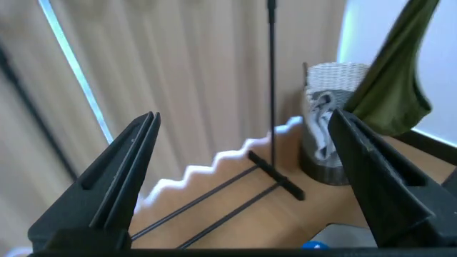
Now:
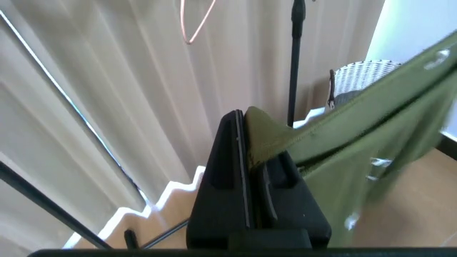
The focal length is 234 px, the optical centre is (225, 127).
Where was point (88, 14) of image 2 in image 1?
[105, 2]
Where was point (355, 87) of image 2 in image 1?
[327, 86]
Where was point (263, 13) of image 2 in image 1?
[245, 20]
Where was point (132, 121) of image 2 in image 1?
[131, 107]
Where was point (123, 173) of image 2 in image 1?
hidden
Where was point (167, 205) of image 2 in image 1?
[158, 200]
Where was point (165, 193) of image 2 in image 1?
[156, 189]
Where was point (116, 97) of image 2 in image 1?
[119, 81]
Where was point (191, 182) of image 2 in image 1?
[182, 179]
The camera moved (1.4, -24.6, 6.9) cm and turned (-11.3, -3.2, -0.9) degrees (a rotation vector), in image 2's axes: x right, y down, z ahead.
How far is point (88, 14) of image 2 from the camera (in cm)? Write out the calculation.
Match in image 1: (105, 2)
Lens distortion: small
With the camera's turn undone = (105, 2) rotated by (11.3, 3.2, 0.9) degrees = (108, -62)
Parallax in y = -62 − 14 = -76 px
Pixels from centre = -62 − 127 = -189 px
Depth = (focal length × move down − pixels from centre × move ahead) / parallax = (234 × (-24.6) − (-189) × 6.9) / (-76) = (-5756.4 − (-1304.1)) / (-76) = -4452.3 / (-76) = 58.6 cm
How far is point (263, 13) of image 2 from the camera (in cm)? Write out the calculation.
Match in image 1: (245, 20)
Lens distortion: small
With the camera's turn undone = (245, 20) rotated by (11.3, 3.2, 0.9) degrees = (264, -43)
Parallax in y = -43 − 13 = -56 px
Pixels from centre = -43 − 127 = -170 px
Depth = (focal length × move down − pixels from centre × move ahead) / parallax = (234 × (-24.6) − (-170) × 6.9) / (-56) = (-5756.4 − (-1173)) / (-56) = -4583.4 / (-56) = 81.8 cm
